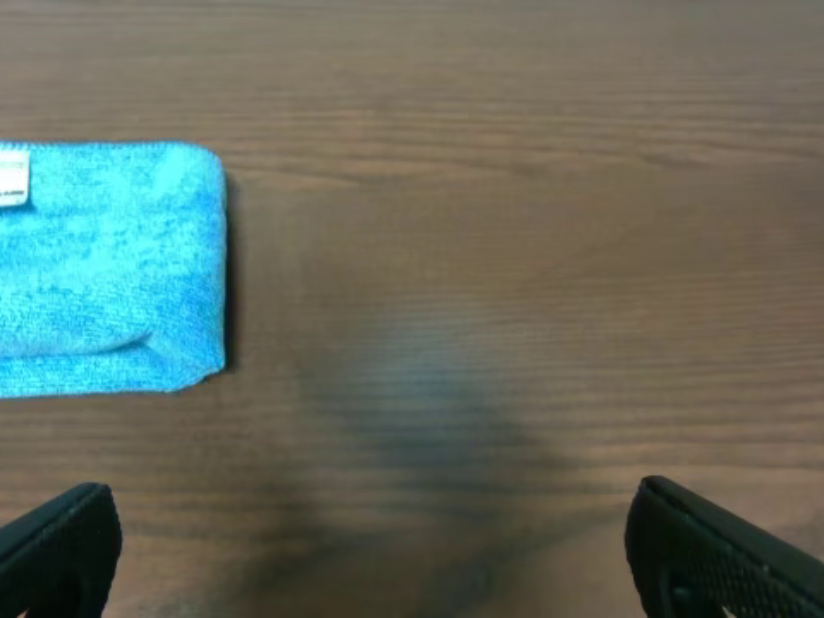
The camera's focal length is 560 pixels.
In a 1x2 grid whose cells are indexed by increasing x, which cell contains the small white label at (2,165), column 1 or column 0? -> Column 0.
After a vertical flip of this frame, where would the small white label at (2,165) appear: left or right? -> Left.
